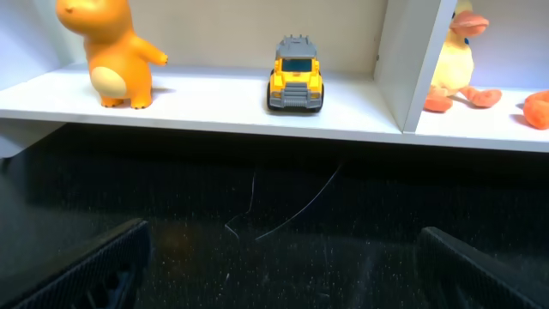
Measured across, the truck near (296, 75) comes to 5.3 centimetres.
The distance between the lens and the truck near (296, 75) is 29.1 centimetres.
